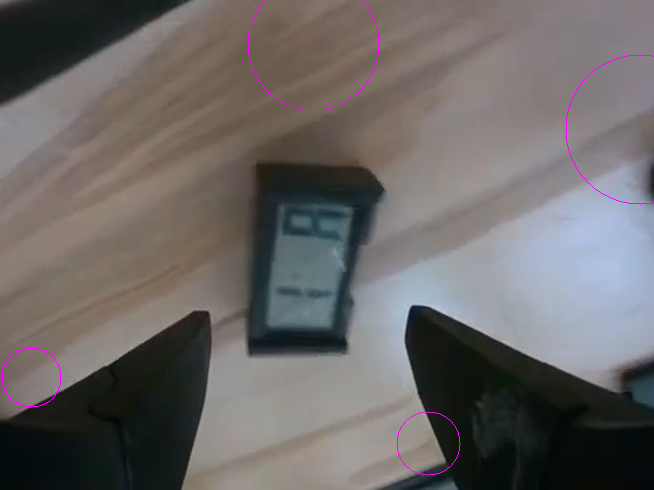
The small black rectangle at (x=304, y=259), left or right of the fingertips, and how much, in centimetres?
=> Left by 0.1 centimeters.
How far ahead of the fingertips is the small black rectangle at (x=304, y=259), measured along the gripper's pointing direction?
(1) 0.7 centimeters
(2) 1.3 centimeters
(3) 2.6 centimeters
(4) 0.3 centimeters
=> 3
